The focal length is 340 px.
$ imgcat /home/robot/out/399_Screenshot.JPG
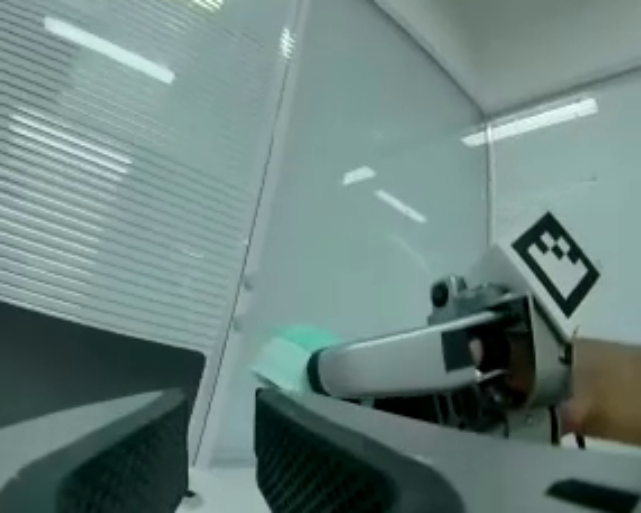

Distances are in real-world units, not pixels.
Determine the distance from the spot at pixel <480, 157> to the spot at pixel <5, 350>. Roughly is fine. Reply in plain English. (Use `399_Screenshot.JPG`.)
Looks like 206 cm.

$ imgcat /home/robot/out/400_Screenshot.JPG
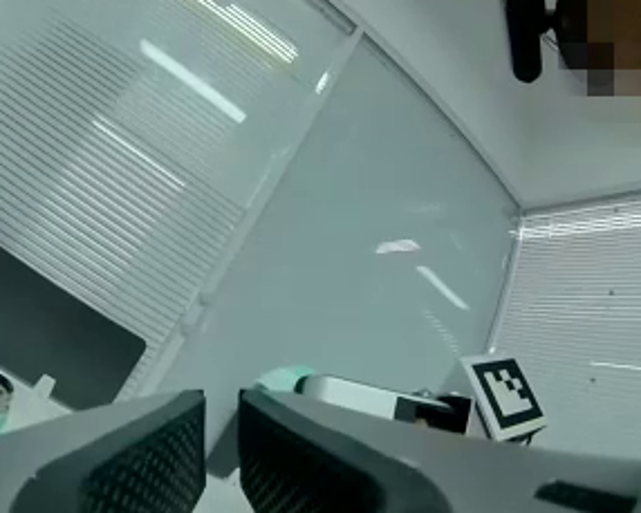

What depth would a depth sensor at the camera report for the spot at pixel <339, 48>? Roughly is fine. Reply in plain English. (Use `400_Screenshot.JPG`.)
It's about 122 cm away.

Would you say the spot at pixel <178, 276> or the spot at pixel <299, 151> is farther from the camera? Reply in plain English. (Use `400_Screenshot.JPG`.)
The spot at pixel <299, 151> is further.

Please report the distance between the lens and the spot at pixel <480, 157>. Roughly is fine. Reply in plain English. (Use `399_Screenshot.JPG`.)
It's about 177 cm away.

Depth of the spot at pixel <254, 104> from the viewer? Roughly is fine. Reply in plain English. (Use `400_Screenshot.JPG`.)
It's 100 cm away.

